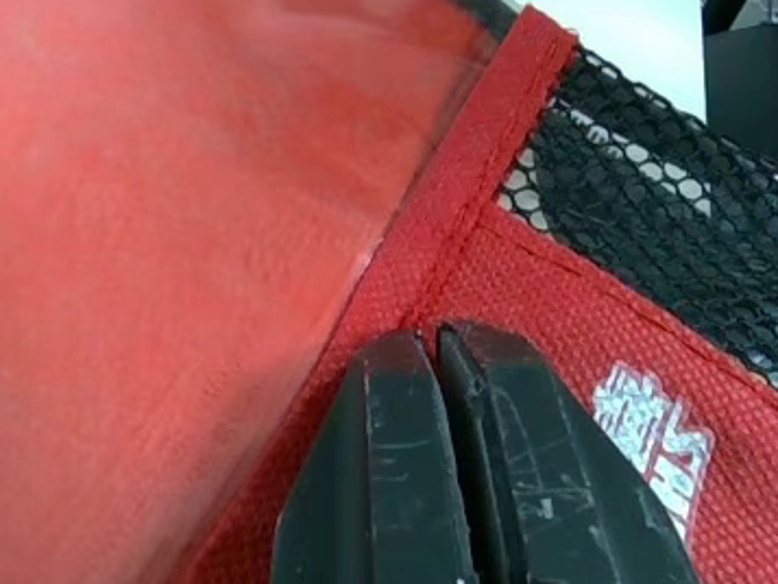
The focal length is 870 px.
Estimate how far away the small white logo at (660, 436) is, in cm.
10.4
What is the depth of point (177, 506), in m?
0.094
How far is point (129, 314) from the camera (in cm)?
10.5
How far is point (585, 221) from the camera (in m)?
0.125
